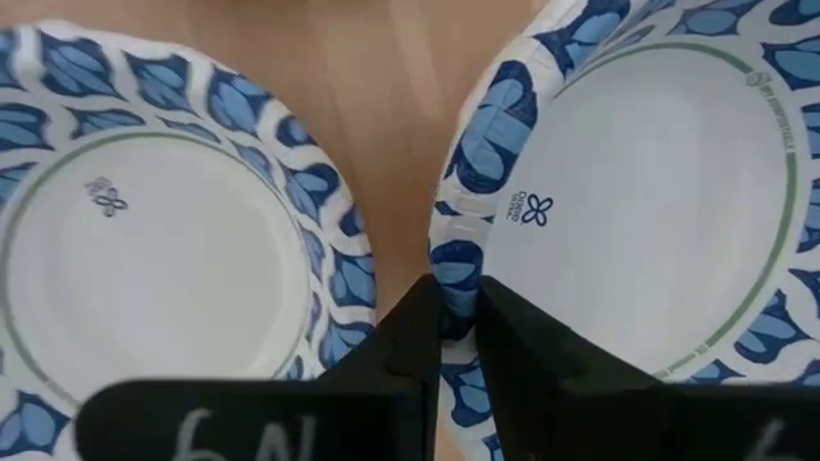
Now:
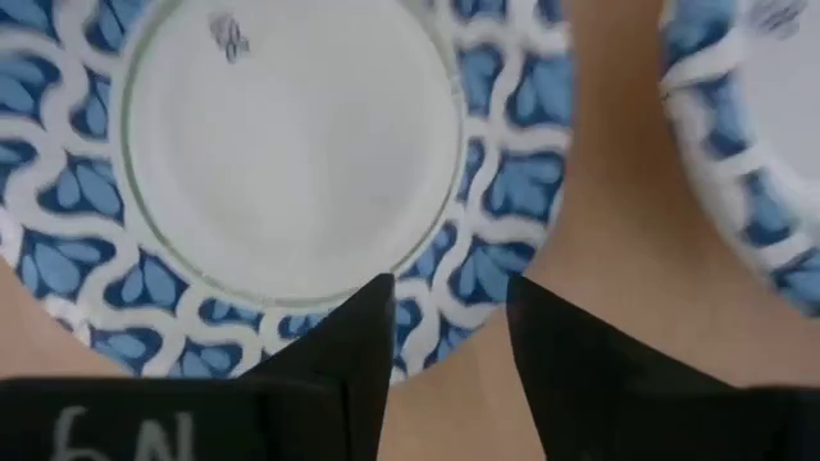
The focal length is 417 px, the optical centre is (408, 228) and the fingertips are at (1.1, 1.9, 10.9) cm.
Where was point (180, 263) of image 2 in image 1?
[59, 397]
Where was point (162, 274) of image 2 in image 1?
[42, 413]
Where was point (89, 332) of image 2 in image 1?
out of view
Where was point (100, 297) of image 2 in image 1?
out of view
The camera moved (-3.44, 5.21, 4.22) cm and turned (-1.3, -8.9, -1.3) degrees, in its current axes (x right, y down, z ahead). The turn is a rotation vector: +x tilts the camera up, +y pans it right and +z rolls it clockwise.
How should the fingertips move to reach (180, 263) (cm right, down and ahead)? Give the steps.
Match in image 1: (59, 397)
Lens distortion: small
Without the rotation = (59, 397) rotated by (1.3, 8.9, 1.3) degrees = (156, 363)
Disparity in y = 363 - 263 = 100 px
Pixels from centre = 363 - 228 = 135 px
Depth = (focal length * move down - pixels from centre * move ahead) / disparity = (417 * 5.21 - 135 * 4.22) / 100 = (2172.57 - 569.7) / 100 = 1602.87 / 100 = 16.0 cm
Right of the camera = (x - centre x) * depth / focal length = (180 - 408) * 16.0 / 417 = -8.7 cm
Down from the camera = (y - centre y) * depth / focal length = (263 - 228) * 16.0 / 417 = 1.3 cm
Offset = (right, down, depth) - fingertips = (-8.7, 1.3, 16.0) - (1.1, 1.9, 10.9) = (-9.8, -0.6, 5.1) cm
Between the fingers? no
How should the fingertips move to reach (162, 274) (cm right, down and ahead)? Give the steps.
Match in image 1: (42, 413)
Lens distortion: small
Without the rotation = (42, 413) rotated by (1.3, 8.9, 1.3) degrees = (143, 376)
Disparity in y = 376 - 274 = 102 px
Pixels from centre = 376 - 228 = 148 px
Depth = (focal length * move down - pixels from centre * move ahead) / disparity = (417 * 5.21 - 148 * 4.22) / 102 = (2172.57 - 624.56) / 102 = 1548.01 / 102 = 15.2 cm
Right of the camera = (x - centre x) * depth / focal length = (162 - 408) * 15.2 / 417 = -9.0 cm
Down from the camera = (y - centre y) * depth / focal length = (274 - 228) * 15.2 / 417 = 1.7 cm
Offset = (right, down, depth) - fingertips = (-9.0, 1.7, 15.2) - (1.1, 1.9, 10.9) = (-10.1, -0.2, 4.3) cm
Between the fingers? no
